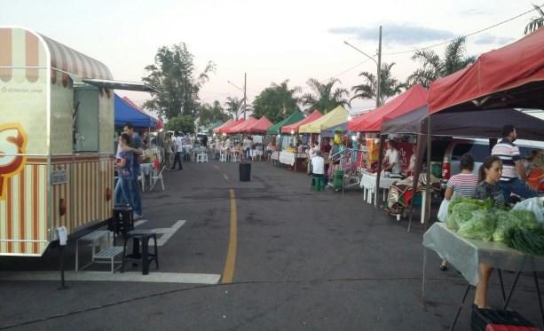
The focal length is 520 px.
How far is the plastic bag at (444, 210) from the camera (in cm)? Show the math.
Opposite edges: (445, 198), (440, 222)
Physical span ≈ 32.8 cm
Span in pixels = sqrt((445 - 440)^2 + (222 - 198)^2) = 25 px
Depth = focal length * physical span / span in pixels = 520 * 32.8 / 25 = 682.2 cm
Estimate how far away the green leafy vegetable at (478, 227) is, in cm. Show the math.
Opposite edges: (457, 229), (494, 229)
Physical span ≈ 32.2 cm
Span in pixels = 494 - 457 = 37 px
Depth = focal length * physical span / span in pixels = 520 * 32.2 / 37 = 452.5 cm
